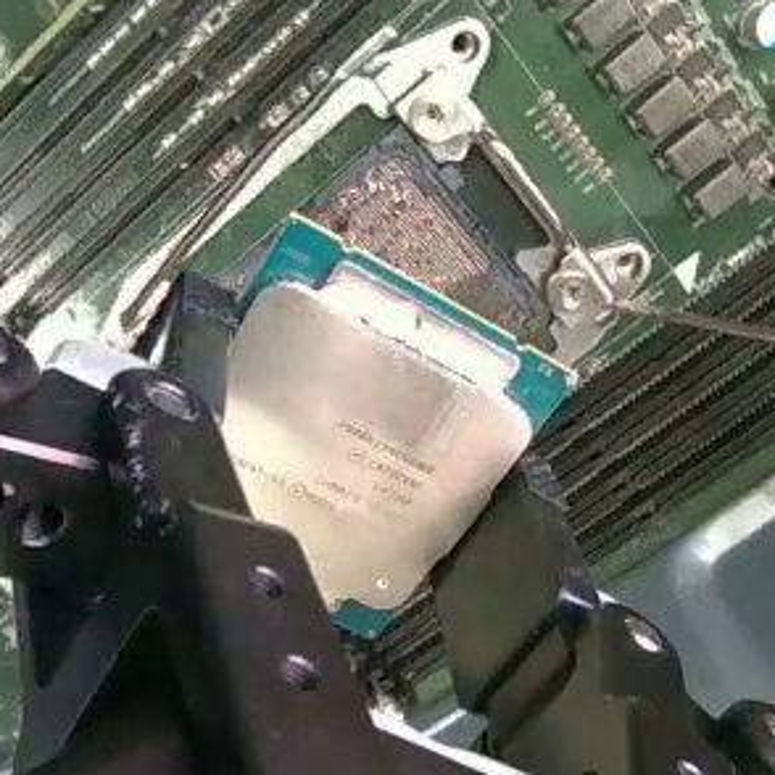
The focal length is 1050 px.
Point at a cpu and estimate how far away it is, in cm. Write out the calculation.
Location: (380, 444)
Opposite edges: (236, 329), (476, 514)
Apparent size = √((476 − 236)² + (514 − 329)²) = 303 px
True size ≈ 4.4 cm
Distance = focal length × true size ÷ apparent size = 1050 × 4.4 ÷ 303 = 15.2 cm
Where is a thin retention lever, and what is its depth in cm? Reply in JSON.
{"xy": [763, 330], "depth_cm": 21.7}
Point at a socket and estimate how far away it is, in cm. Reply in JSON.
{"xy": [407, 206], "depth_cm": 20.8}
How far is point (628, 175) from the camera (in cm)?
20.9
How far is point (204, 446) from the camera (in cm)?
10.9
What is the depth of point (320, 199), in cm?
20.7
